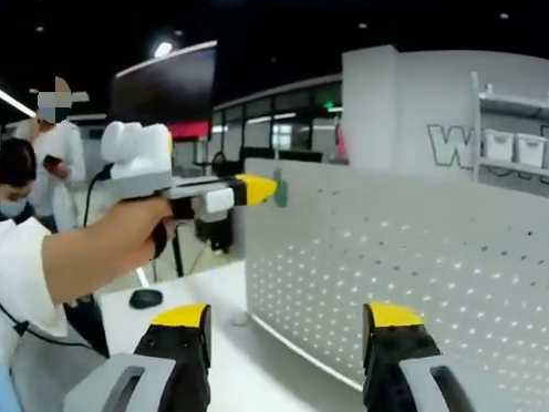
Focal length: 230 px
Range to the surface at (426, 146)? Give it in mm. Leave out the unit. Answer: 2199
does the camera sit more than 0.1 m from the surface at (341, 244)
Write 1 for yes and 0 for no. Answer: 1
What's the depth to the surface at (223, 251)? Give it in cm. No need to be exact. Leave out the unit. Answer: 277
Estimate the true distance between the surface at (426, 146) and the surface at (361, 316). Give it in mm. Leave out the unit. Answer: 2618
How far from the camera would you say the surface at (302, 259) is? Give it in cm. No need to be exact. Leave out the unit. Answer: 38
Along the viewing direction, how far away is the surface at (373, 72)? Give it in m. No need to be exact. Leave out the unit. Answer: 2.34
